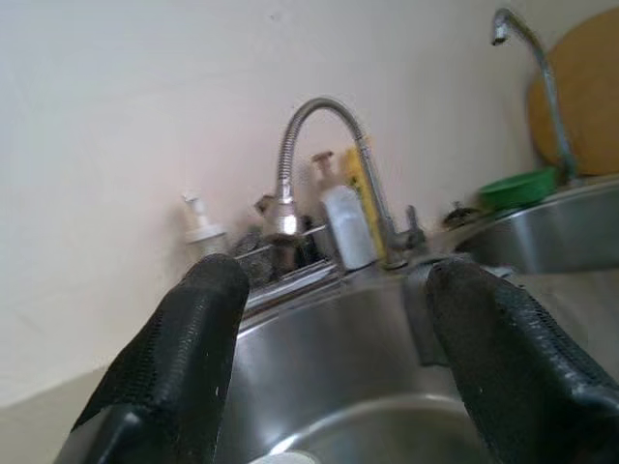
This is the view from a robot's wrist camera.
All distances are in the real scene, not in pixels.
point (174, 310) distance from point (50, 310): 55.4 cm
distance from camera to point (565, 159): 76.0 cm
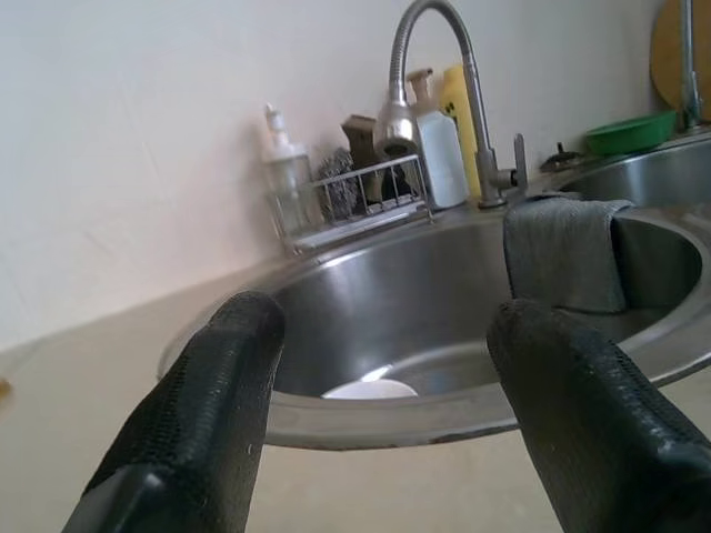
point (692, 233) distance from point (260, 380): 37.0 cm
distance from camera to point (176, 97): 53.9 cm
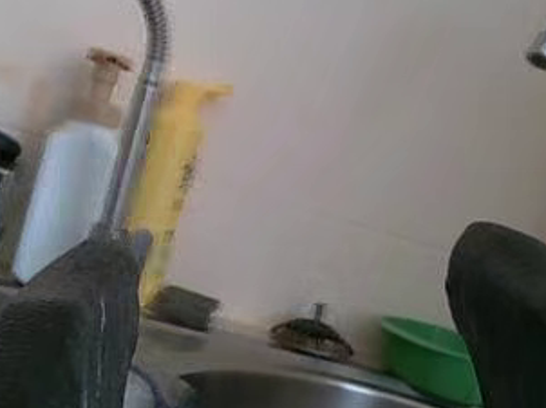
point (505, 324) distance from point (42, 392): 5.2 cm
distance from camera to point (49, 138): 54.7 cm
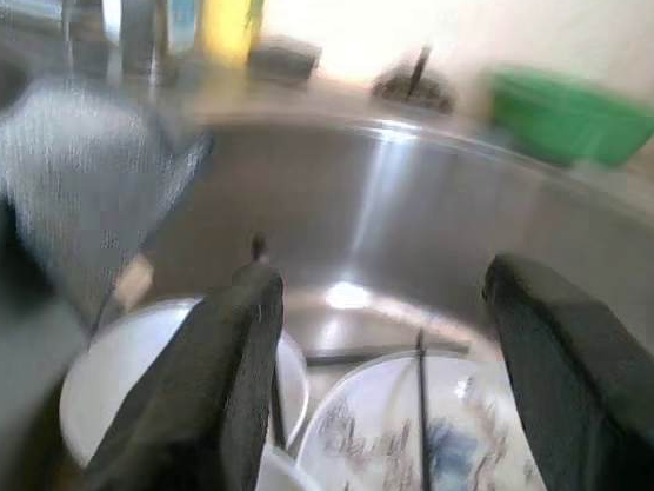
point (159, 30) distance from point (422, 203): 24.7 cm
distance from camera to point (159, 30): 37.4 cm
